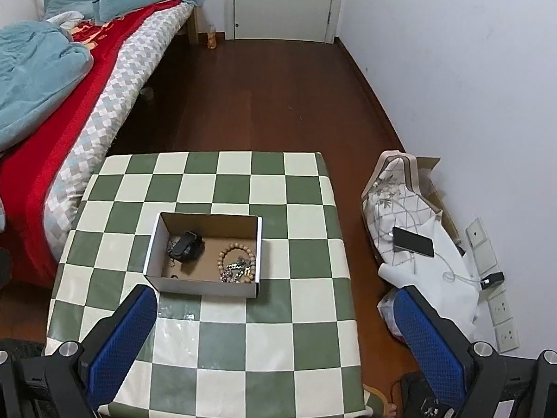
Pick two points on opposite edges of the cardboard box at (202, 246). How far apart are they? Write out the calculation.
True span ≈ 13.6 cm
Endpoints: (200, 294), (205, 214)
Span in pixels = √((205 - 200)² + (294 - 214)²) = 80 px
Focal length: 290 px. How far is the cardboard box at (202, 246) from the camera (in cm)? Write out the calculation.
Distance from the camera = focal length × true span / span in pixels = 290 × 13.6 / 80 = 49.3 cm
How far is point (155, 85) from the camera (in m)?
1.654
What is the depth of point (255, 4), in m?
1.878
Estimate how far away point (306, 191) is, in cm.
60.8
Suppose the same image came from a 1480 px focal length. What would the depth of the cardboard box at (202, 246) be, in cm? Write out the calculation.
Distance from the camera = focal length × true span / span in pixels = 1480 × 13.6 / 80 = 251.6 cm
